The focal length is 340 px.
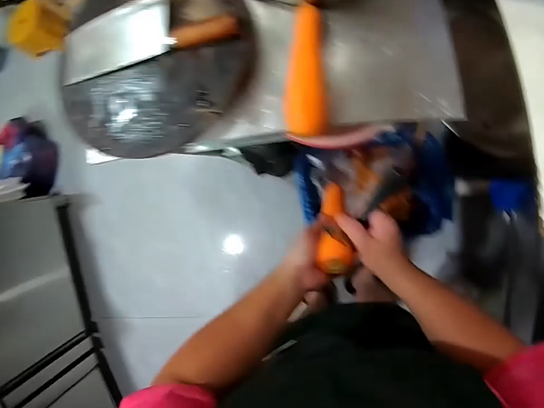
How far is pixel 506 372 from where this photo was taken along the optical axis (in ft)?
0.821

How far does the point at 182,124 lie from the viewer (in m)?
0.463

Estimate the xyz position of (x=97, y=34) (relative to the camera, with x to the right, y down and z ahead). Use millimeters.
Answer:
(-290, -287, 469)

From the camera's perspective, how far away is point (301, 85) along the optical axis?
0.429 meters

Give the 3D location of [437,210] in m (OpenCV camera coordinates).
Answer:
(0.394, 0.013, 0.748)

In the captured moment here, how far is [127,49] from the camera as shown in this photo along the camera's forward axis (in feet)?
1.471

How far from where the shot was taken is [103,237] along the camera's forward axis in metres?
1.396

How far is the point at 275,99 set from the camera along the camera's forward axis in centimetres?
48.1

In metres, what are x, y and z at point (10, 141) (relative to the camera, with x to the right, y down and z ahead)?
(-1.177, -0.301, 1.199)

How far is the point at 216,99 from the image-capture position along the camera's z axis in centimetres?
44.8

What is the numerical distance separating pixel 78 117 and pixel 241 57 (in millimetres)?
287

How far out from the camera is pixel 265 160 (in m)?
0.981

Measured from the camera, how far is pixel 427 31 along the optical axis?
1.356 ft

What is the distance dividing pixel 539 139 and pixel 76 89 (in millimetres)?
695

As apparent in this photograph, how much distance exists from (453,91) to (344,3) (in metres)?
0.207
